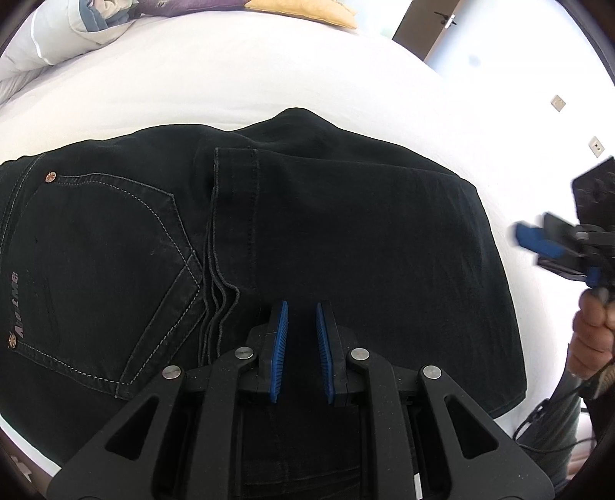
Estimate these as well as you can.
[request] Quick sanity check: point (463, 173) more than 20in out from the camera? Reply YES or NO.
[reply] NO
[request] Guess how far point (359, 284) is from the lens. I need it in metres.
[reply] 0.134m
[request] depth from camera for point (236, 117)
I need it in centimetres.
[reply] 18.6cm
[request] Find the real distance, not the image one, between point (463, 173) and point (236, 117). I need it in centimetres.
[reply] 29.8cm
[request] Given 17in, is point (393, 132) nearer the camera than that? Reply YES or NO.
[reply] YES
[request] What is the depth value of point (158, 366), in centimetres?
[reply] 9.6cm
